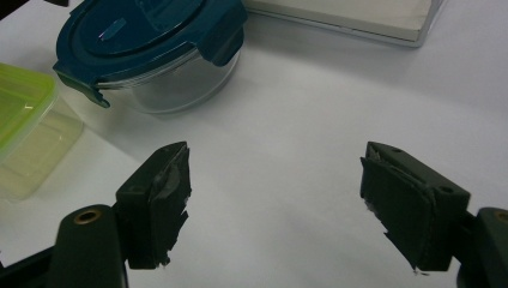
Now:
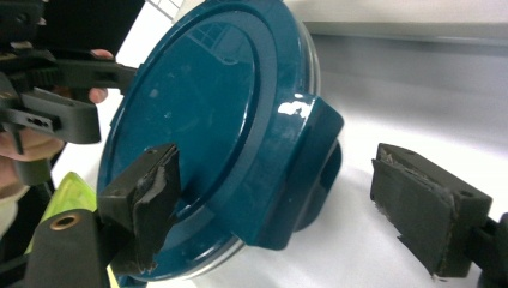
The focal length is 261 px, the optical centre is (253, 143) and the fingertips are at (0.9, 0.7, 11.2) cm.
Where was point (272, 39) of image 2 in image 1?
out of view
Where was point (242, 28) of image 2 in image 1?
out of view
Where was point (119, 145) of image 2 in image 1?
[78, 29]
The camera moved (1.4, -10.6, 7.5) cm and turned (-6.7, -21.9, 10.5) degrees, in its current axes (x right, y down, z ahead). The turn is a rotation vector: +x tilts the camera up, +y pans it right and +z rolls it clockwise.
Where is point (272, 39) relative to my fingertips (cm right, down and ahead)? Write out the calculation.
Same point in image 1: out of view, so can't triangulate
Depth: about 10.7 cm
Right of the camera = (x - centre x) * depth / focal length = (272 - 253) * 10.7 / 261 = 0.8 cm
Down from the camera = (y - centre y) * depth / focal length = (39 - 143) * 10.7 / 261 = -4.3 cm
Offset = (right, down, depth) - fingertips = (0.8, -4.3, 10.7) - (0.9, 0.7, 11.2) = (-0.1, -5.0, -0.5) cm
Would closing now pinch that exact spot? no
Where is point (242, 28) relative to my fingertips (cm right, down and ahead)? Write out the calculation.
Same point in image 1: out of view, so can't triangulate
Depth: about 12.3 cm
Right of the camera = (x - centre x) * depth / focal length = (242 - 253) * 12.3 / 261 = -0.5 cm
Down from the camera = (y - centre y) * depth / focal length = (28 - 143) * 12.3 / 261 = -5.4 cm
Offset = (right, down, depth) - fingertips = (-0.5, -5.4, 12.3) - (0.9, 0.7, 11.2) = (-1.4, -6.1, 1.1) cm
Would closing now pinch that exact spot? no
